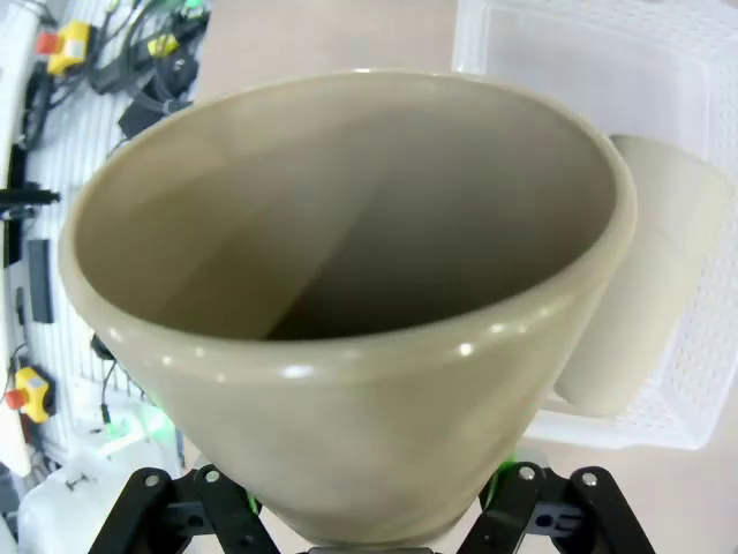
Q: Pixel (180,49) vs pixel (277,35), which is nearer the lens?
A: pixel (277,35)
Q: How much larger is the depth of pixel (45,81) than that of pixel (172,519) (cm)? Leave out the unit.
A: 38.9
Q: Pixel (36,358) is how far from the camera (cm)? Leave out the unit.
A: 62.0
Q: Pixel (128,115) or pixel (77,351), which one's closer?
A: pixel (128,115)
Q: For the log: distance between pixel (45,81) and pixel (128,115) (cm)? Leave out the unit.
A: 21.8
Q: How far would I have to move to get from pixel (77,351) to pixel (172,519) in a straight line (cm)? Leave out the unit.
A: 66.6
